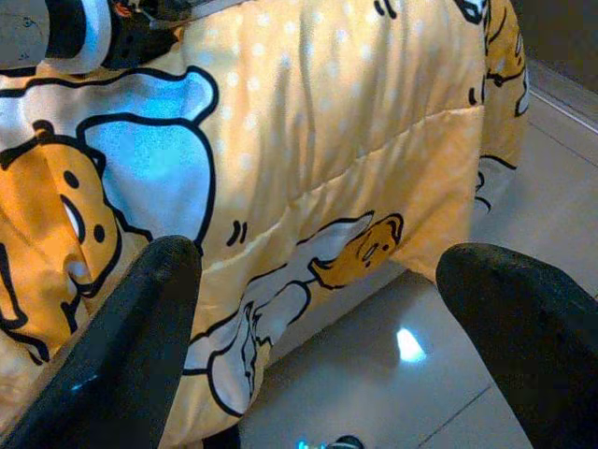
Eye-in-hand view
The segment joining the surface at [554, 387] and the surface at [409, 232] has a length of forty-three centimetres.
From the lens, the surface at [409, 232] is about forty-nine centimetres away.
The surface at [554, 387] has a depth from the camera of seven centimetres.
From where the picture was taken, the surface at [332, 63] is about thirty-one centimetres away.
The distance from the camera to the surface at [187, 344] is nine centimetres.
